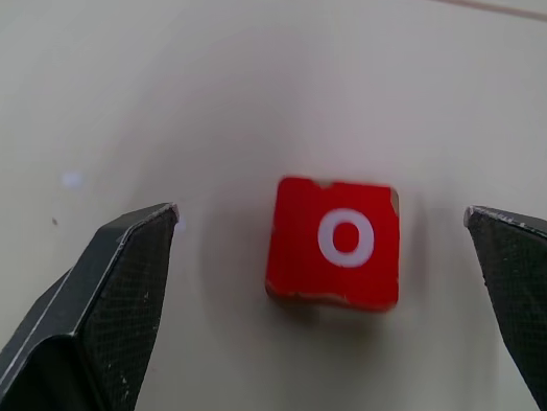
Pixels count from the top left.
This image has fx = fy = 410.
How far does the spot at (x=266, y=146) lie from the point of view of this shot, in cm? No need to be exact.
12
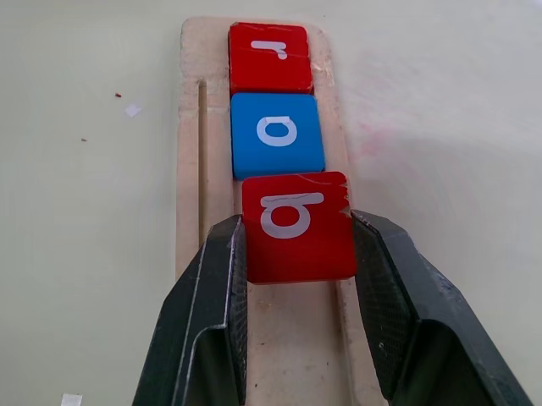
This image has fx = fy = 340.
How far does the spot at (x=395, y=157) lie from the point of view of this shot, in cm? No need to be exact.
13
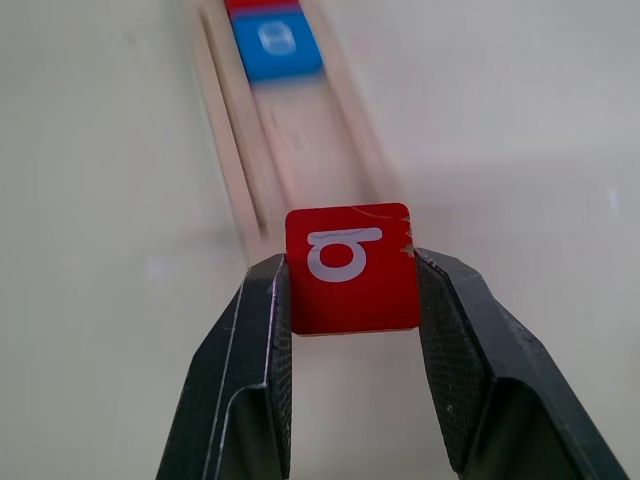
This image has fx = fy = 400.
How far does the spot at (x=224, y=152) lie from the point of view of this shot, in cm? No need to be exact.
15
